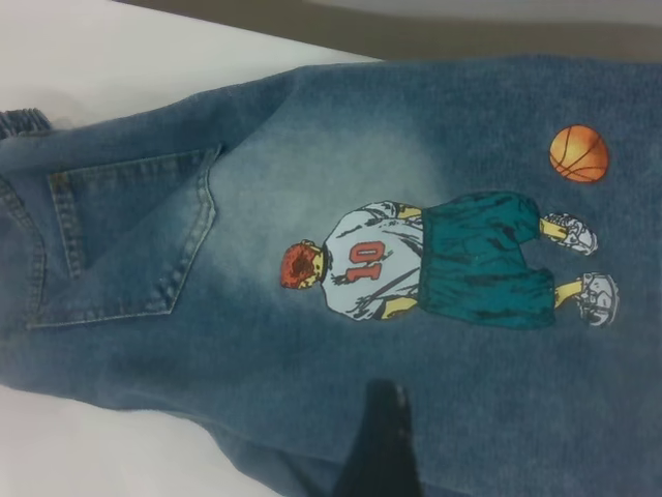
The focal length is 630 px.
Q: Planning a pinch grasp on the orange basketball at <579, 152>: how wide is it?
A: It measures about 2.5 centimetres.
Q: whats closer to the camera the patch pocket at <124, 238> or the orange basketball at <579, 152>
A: the orange basketball
